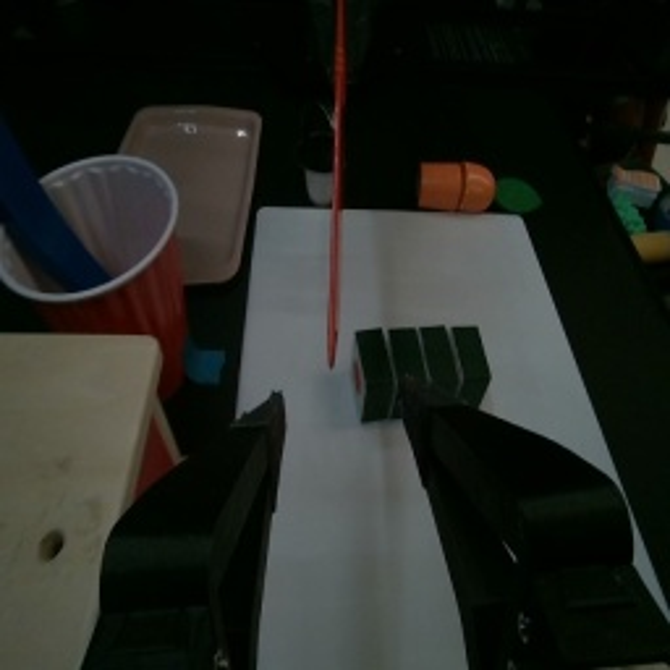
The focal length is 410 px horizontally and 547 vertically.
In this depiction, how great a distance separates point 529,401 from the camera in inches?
12.11

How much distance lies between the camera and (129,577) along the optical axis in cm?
6.2

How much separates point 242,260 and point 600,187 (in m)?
0.406

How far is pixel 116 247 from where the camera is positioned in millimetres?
289

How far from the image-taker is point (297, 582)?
236 millimetres

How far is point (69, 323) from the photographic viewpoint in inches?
8.37

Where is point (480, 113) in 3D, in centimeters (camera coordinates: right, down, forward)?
(18.9, -22.4, 52.2)

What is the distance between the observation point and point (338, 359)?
0.316 metres

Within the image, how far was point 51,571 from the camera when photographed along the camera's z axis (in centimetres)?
14.1

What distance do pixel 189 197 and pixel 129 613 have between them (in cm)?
39.2

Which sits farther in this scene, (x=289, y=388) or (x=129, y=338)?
(x=289, y=388)

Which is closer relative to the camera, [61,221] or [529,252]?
[61,221]

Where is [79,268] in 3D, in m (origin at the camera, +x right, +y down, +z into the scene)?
(-0.159, -0.035, 0.248)

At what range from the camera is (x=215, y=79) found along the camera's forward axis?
53.4 centimetres

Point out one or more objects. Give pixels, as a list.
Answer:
- sushi (420,370)

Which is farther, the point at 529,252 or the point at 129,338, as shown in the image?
the point at 529,252

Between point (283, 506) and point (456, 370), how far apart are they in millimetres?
132

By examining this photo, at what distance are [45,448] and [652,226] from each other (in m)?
0.857
